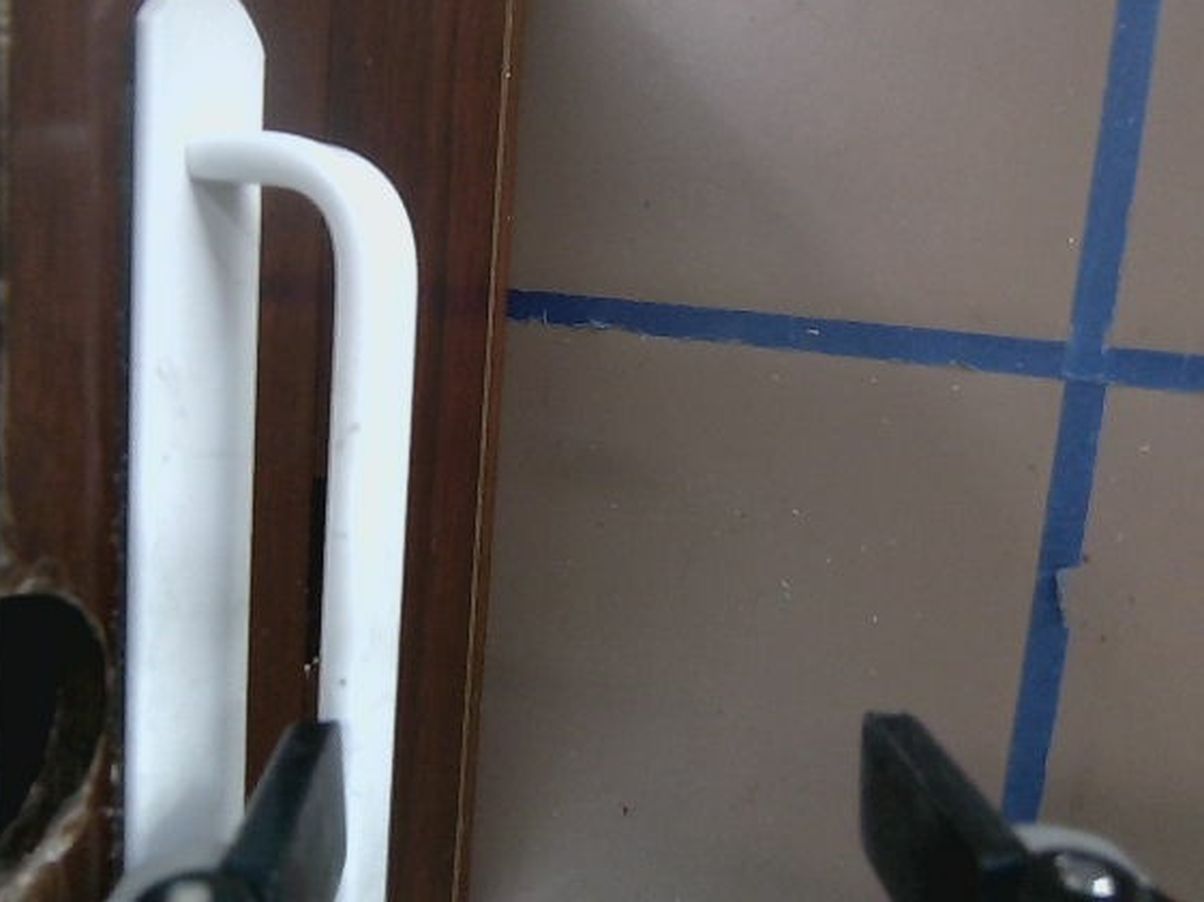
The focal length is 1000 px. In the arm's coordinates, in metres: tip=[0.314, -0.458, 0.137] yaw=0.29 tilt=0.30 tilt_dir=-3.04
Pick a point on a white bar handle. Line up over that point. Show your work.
White bar handle: pixel (369, 474)
Where the gripper would land: (705, 563)
Gap right in the image ≈ -0.026 m
Gap up in the image ≈ 0.047 m
Image right, in the arm's axes = (cos(yaw), sin(yaw)) = (cos(0.29), sin(0.29)) = (0.958, 0.286)
Image up, in the arm's axes = (-sin(yaw), cos(yaw)) = (-0.286, 0.958)
Move = gap right * image right + gap up * image up = -0.026 * (0.958, 0.286) + 0.047 * (-0.286, 0.958) = (-0.038, 0.038) m
Target = tip + move = (0.314, -0.458) + (-0.038, 0.038) = (0.276, -0.420) m
Length of the move = sqrt((-0.038)^2 + 0.038^2) = 0.054 m
Lined up to begin with (within 0.02 m)? 0.054 >= 0.02, so no
